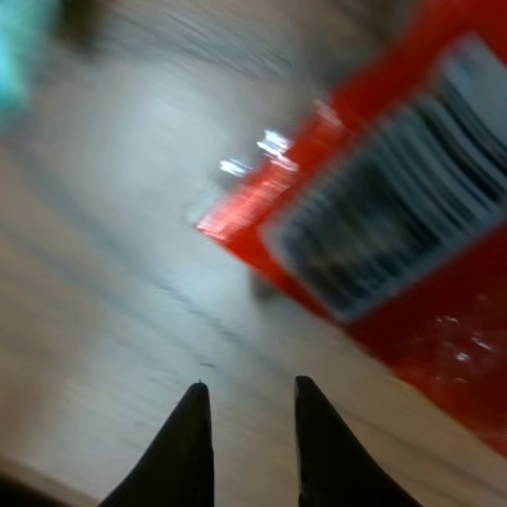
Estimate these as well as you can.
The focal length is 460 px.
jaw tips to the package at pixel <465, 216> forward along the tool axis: 1cm
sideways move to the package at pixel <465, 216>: 4cm right
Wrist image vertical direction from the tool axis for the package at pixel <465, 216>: Up
